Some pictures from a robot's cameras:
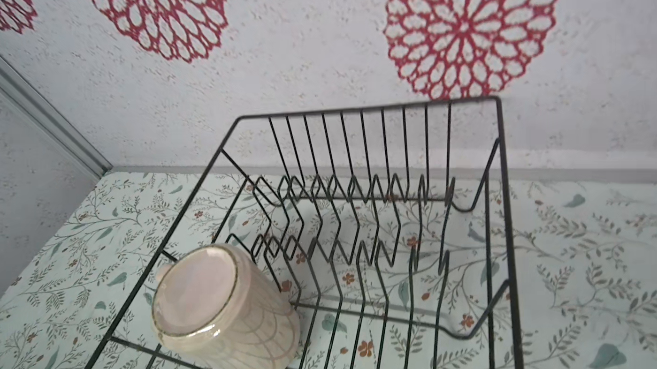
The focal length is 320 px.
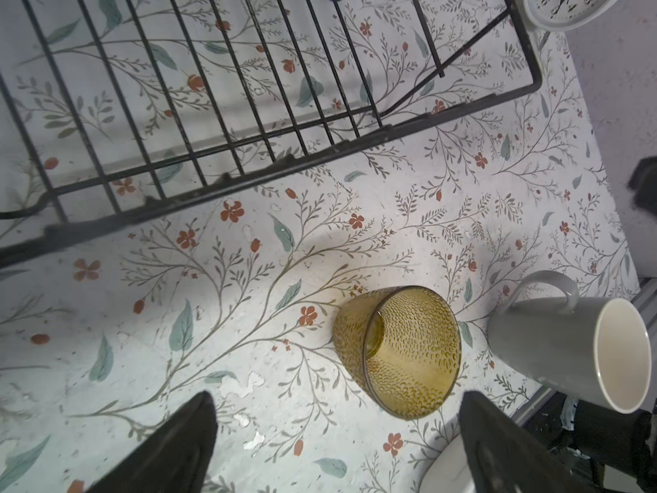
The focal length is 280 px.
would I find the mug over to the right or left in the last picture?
right
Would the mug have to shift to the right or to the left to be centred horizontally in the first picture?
right
